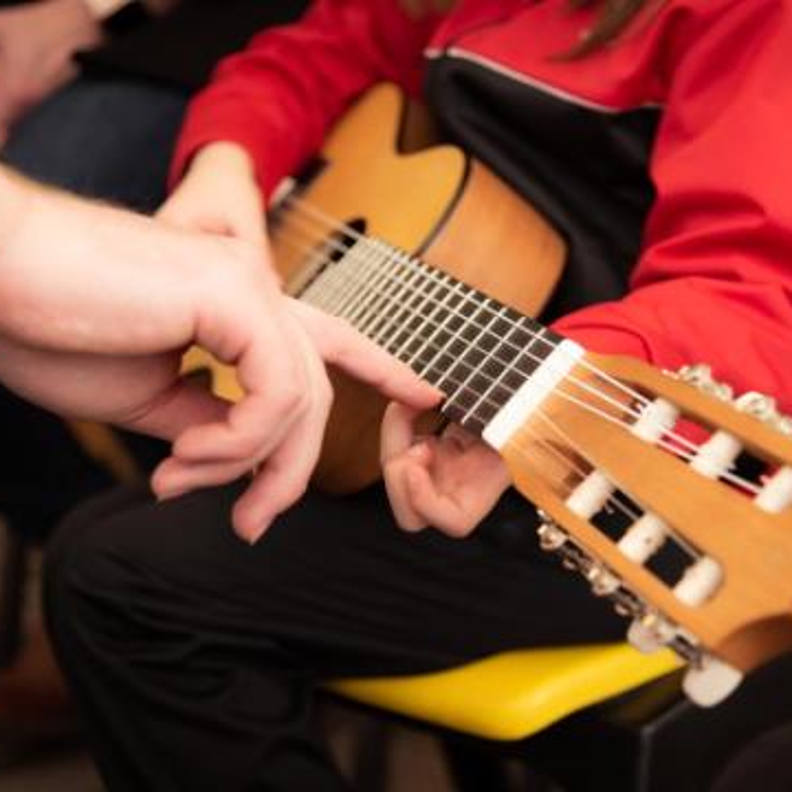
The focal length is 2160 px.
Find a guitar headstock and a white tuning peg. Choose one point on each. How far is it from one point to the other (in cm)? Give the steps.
Guitar headstock: pixel (700, 513), depth ≈ 74.7 cm
White tuning peg: pixel (711, 680), depth ≈ 76.4 cm
Difference in the image plane ≈ 6.0 cm
Depth difference = 76.4 − 74.7 = 1.7 cm
Distance = √(difference in the image plane² + depth difference²) = √(6.0² + 1.7²) = 6.2 cm
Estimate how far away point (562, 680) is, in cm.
97.3
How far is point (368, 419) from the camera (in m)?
0.979
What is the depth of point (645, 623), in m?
0.738
